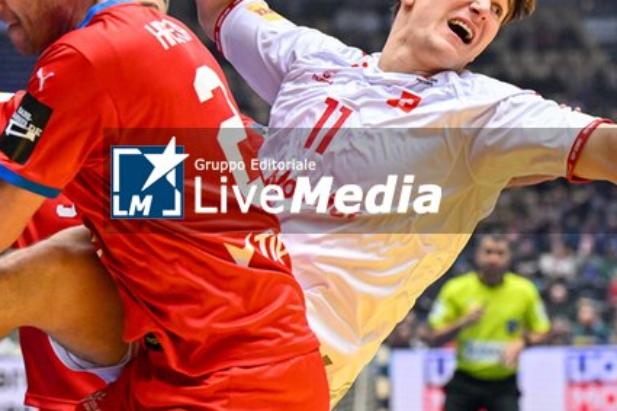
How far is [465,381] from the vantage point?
12.1 meters

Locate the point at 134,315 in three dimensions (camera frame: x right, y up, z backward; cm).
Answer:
(-43, -27, -416)

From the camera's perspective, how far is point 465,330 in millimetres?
12120

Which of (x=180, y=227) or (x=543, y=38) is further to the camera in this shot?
(x=543, y=38)

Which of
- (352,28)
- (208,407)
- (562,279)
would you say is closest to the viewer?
(208,407)

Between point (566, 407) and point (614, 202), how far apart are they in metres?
6.70

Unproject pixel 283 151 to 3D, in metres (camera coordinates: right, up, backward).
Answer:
(-0.07, 0.15, -4.71)

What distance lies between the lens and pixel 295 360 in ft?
13.8

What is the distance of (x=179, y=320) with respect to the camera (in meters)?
4.10

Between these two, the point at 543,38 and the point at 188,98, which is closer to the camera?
the point at 188,98

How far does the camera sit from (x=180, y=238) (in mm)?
4092

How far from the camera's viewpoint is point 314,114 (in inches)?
186

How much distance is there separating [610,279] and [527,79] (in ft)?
27.6

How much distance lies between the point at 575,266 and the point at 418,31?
19.9 meters

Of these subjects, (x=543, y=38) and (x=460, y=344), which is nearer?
(x=460, y=344)

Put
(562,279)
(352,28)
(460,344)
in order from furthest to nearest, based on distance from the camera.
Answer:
(352,28) > (562,279) > (460,344)

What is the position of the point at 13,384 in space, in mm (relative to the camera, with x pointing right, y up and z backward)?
(-3433, -2081, -19688)

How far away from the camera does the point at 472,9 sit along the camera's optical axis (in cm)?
468

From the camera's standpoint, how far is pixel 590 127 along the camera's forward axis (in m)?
4.21

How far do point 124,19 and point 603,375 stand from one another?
18308 mm

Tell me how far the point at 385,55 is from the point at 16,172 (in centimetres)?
130

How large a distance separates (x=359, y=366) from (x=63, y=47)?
50.7 inches

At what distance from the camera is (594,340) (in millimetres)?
22246
